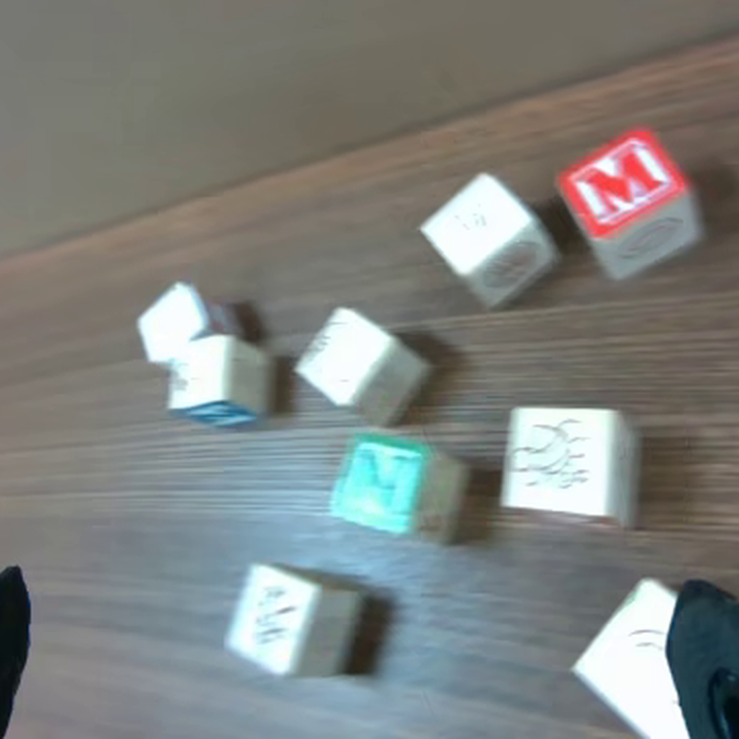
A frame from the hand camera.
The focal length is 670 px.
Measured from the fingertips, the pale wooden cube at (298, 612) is 139 mm away.
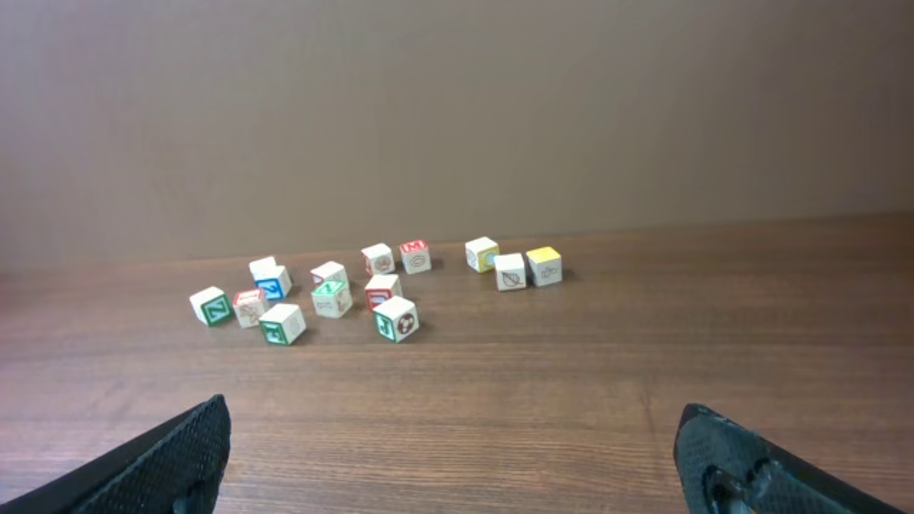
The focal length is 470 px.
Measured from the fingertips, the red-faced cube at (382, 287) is 402 mm away.
